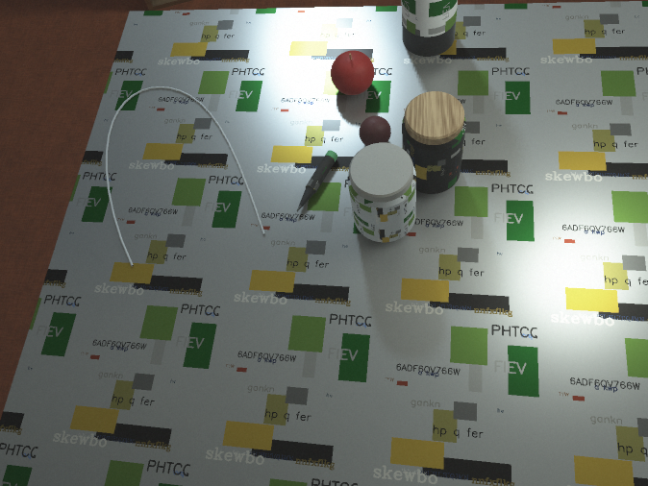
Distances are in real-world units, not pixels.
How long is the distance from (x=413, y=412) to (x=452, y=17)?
53.0cm

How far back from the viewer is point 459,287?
77.4 cm

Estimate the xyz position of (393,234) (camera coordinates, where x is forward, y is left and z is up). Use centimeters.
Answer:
(78.9, -8.6, 1.0)

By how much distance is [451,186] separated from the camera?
0.83 m

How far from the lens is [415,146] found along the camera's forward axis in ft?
2.44

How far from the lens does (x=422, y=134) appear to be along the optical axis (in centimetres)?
72.6

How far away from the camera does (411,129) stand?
0.73m

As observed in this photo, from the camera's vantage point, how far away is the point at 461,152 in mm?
774

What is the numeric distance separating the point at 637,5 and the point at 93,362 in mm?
891

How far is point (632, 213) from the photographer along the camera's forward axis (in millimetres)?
788

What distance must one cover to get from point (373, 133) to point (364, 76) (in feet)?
0.30

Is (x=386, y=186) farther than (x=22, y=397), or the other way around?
(x=22, y=397)

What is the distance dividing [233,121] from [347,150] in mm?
177

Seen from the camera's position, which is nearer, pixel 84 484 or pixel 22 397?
pixel 84 484

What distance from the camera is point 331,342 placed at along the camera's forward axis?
764 mm

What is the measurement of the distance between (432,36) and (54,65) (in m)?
1.68

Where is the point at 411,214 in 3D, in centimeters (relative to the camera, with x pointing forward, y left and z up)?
(77.8, -10.6, 3.4)

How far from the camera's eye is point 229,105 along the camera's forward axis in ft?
3.08

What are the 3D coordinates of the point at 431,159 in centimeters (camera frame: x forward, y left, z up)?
(75.6, -12.6, 9.8)

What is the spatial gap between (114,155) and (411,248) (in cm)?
45.2
